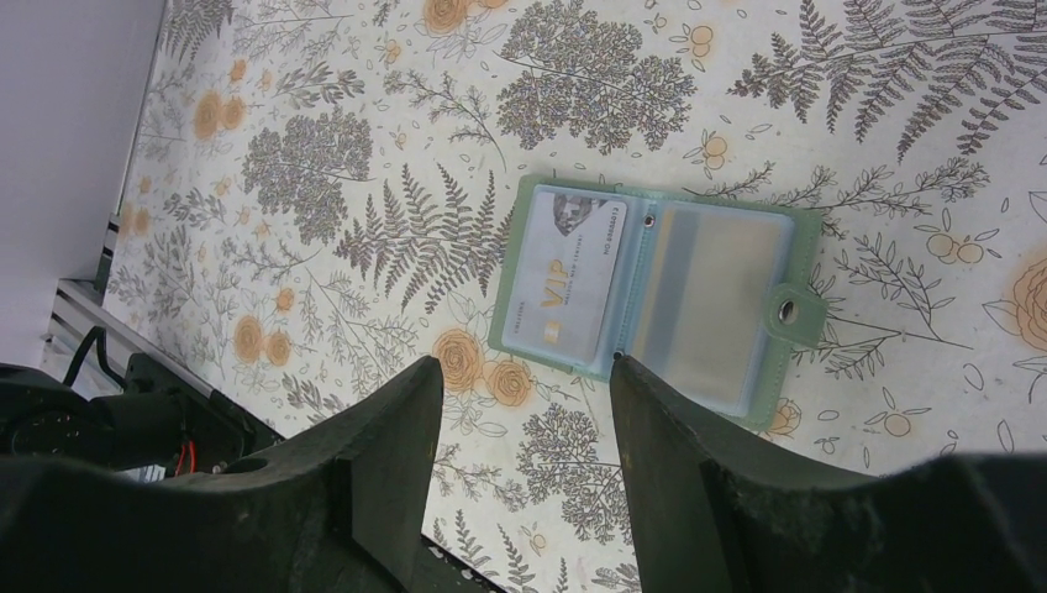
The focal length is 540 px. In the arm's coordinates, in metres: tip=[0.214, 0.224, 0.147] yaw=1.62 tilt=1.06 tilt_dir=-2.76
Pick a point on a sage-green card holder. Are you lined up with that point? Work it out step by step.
Sage-green card holder: pixel (656, 277)
Spot straight below the gripper: (668, 360)
Gap right in the image ~ -0.003 m
Gap up in the image ~ 0.042 m
Image right, in the arm's axes = (cos(yaw), sin(yaw)) = (cos(1.62), sin(1.62)) = (-0.049, 0.999)
Image up, in the arm's axes = (-sin(yaw), cos(yaw)) = (-0.999, -0.049)
Move = gap right * image right + gap up * image up = -0.003 * (-0.049, 0.999) + 0.042 * (-0.999, -0.049) = (-0.042, -0.005) m
Target = tip + move = (0.214, 0.224) + (-0.042, -0.005) = (0.172, 0.219) m
Length of the move = sqrt((-0.042)**2 + (-0.005)**2) = 0.042 m
Lined up (within 0.02 m)? 0.042 >= 0.02, so no
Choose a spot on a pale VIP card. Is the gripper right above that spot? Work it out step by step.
Pale VIP card: pixel (572, 237)
Spot straight below the gripper: (668, 360)
Gap right in the image ~ -0.048 m
Gap up in the image ~ 0.066 m
Image right, in the arm's axes = (cos(yaw), sin(yaw)) = (cos(1.62), sin(1.62)) = (-0.049, 0.999)
Image up, in the arm's axes = (-sin(yaw), cos(yaw)) = (-0.999, -0.049)
Move = gap right * image right + gap up * image up = -0.048 * (-0.049, 0.999) + 0.066 * (-0.999, -0.049) = (-0.064, -0.051) m
Target = tip + move = (0.214, 0.224) + (-0.064, -0.051) = (0.150, 0.173) m
Length of the move = sqrt((-0.064)**2 + (-0.051)**2) = 0.082 m
Lined up (within 0.02 m)? 0.082 >= 0.02, so no
